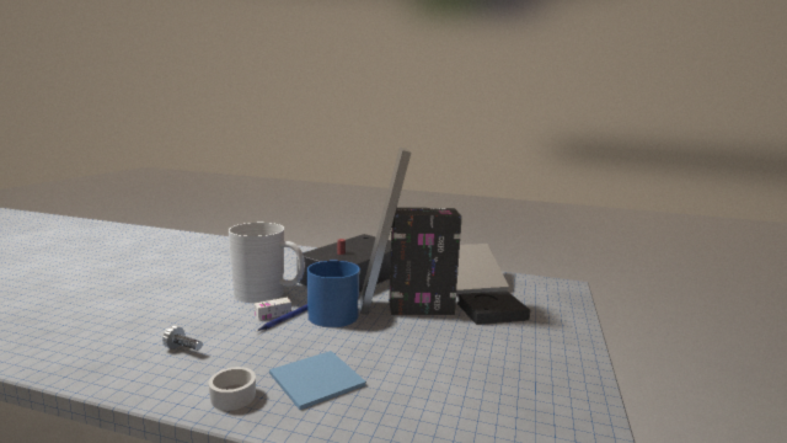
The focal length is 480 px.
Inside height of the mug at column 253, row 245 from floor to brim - 10.3 cm
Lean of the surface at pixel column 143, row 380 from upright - 90 degrees
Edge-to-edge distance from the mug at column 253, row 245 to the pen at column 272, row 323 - 4.0 cm
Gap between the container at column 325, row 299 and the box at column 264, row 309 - 2.5 cm
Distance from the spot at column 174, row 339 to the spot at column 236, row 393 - 16.3 cm
